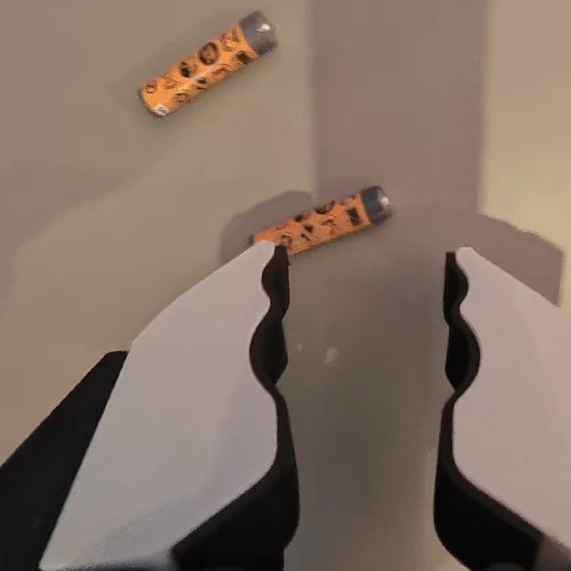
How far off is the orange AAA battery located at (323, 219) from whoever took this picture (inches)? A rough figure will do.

6

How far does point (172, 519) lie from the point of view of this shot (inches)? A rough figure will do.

3

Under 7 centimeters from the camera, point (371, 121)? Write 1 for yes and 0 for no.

0

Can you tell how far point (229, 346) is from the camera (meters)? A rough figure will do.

0.10

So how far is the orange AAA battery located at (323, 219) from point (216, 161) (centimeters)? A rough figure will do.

4

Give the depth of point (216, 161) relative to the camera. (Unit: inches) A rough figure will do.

7

